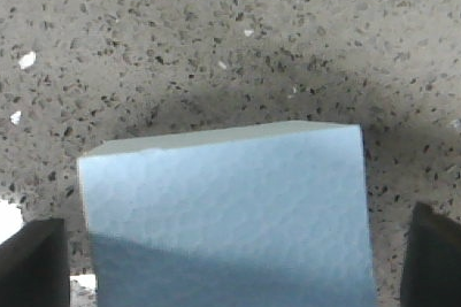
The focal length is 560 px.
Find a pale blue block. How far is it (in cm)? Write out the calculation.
Position in the image: (231, 251)
Edges: (98, 289), (370, 259)
Size in pixels = √((370 - 98)² + (289 - 259)²) = 274 px
Actual size ≈ 5.7 cm
Depth = focal length · actual size / size in pixels = 560 · 5.7 / 274 = 11.6 cm
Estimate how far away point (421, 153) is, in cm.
18.6
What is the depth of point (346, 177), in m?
0.121
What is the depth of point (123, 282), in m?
0.115
